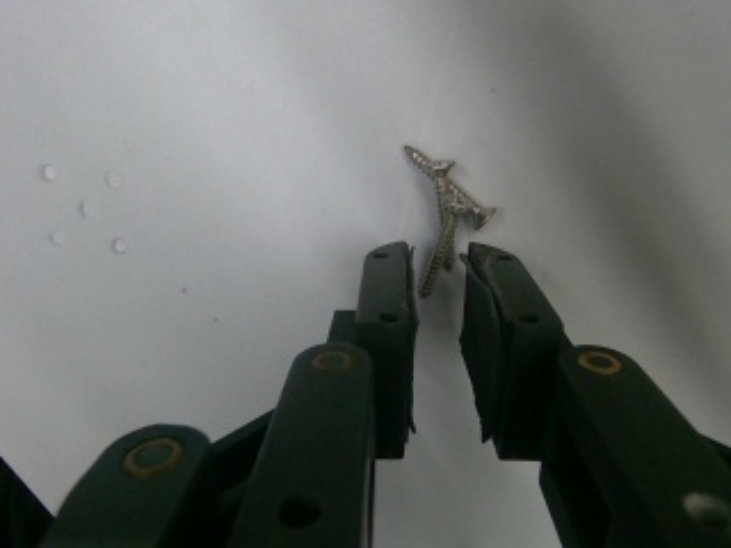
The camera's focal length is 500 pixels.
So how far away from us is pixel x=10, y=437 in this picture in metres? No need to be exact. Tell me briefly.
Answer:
The depth at pixel x=10, y=437 is 0.13 meters.
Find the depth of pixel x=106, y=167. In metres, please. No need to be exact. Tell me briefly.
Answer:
Pixel x=106, y=167 has a depth from the camera of 0.12 meters.
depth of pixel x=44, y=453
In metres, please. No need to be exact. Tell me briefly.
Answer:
The picture puts pixel x=44, y=453 at a depth of 0.13 meters.
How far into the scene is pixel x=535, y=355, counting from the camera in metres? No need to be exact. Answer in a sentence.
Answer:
Seen from the camera, pixel x=535, y=355 lies at a depth of 0.07 meters.
